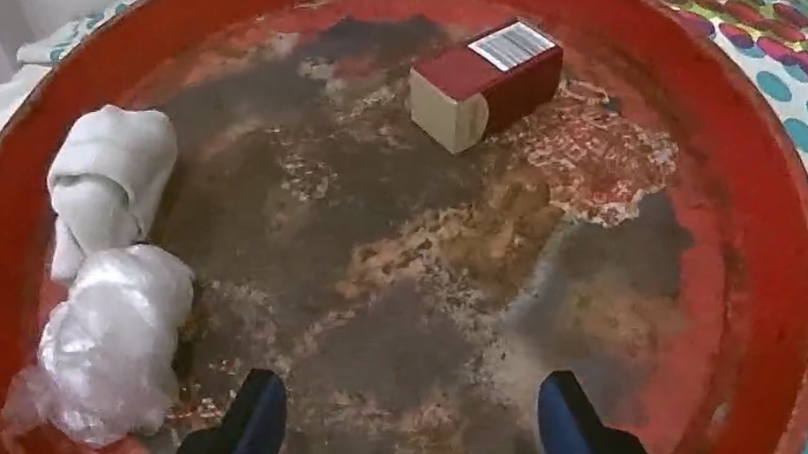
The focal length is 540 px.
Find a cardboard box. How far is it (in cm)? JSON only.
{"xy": [475, 88], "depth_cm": 19.6}
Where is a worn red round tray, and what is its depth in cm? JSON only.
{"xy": [637, 240], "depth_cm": 19.0}
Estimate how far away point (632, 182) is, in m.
0.21
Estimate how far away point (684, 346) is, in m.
0.17
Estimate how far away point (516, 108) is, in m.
0.22
